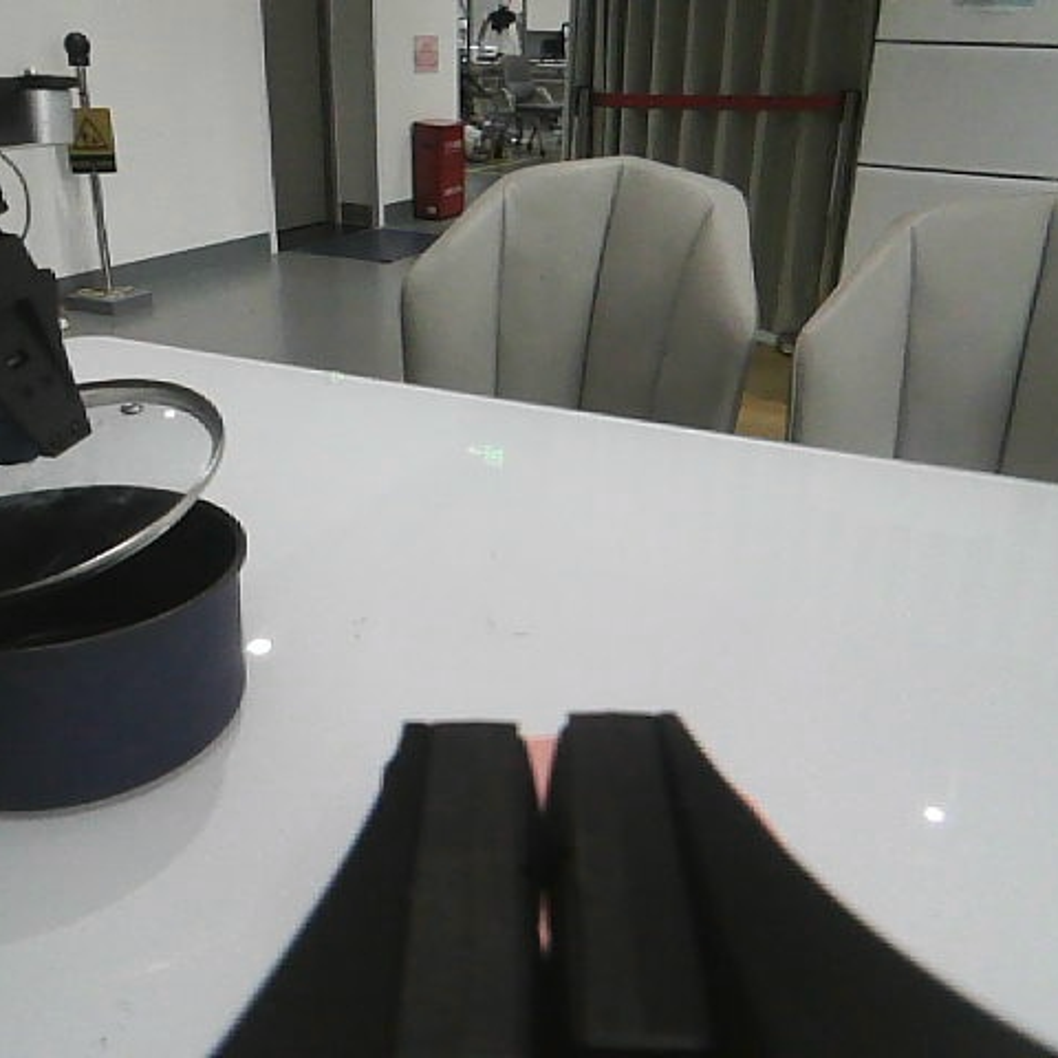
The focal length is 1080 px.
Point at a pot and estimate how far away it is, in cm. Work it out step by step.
Position in the image: (60, 695)
Opposite edges: (22, 593), (68, 806)
Size in pixels = √((68 − 22)² + (806 − 593)²) = 218 px
Actual size ≈ 9.5 cm
Depth = focal length × actual size ÷ size in pixels = 1080 × 9.5 ÷ 218 = 47.1 cm
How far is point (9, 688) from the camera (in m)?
0.434
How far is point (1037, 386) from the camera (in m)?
1.249
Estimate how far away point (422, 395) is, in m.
1.020
